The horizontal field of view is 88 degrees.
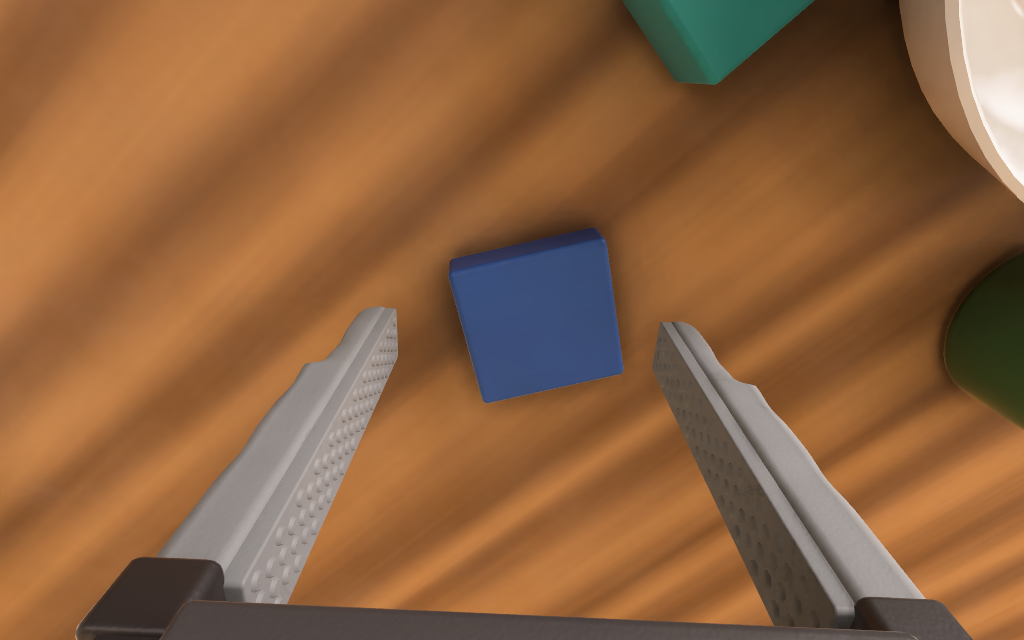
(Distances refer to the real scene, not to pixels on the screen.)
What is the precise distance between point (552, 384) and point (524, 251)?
0.05 m

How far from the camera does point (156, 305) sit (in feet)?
0.62

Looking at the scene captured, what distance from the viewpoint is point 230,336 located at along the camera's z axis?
0.647 ft

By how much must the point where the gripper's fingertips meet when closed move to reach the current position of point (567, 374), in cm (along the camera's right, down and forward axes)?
(1.6, 1.4, 2.9)

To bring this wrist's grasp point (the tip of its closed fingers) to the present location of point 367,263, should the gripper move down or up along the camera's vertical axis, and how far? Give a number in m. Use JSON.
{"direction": "up", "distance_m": 0.026}

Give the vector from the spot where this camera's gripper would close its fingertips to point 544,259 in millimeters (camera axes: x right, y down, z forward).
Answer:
(6, -26, 9)

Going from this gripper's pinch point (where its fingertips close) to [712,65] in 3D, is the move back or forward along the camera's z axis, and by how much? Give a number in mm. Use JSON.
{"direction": "back", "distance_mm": 25}

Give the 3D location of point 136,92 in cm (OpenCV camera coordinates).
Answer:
(-11.3, -6.8, 16.1)

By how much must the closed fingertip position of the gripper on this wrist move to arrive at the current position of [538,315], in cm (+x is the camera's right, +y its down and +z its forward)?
(0.5, -0.8, 1.8)

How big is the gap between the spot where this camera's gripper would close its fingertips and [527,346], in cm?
2.3

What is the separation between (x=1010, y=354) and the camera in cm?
19.1

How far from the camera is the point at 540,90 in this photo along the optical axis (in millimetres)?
170

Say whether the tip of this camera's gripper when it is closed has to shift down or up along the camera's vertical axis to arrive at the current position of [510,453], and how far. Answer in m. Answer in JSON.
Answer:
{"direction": "down", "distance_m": 0.051}

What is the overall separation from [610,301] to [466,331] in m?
0.05

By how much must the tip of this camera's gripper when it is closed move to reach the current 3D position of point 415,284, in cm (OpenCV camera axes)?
(-4.0, -1.9, 2.6)

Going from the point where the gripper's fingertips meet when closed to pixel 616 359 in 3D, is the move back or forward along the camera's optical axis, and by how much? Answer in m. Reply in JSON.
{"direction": "forward", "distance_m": 0.028}

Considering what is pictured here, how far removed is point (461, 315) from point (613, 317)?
0.05 metres

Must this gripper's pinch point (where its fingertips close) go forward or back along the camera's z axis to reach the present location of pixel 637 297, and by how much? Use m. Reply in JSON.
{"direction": "forward", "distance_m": 0.035}

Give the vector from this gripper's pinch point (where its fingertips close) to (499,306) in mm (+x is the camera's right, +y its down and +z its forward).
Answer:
(-9, -11, 15)

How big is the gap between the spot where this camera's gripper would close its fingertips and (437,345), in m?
0.05
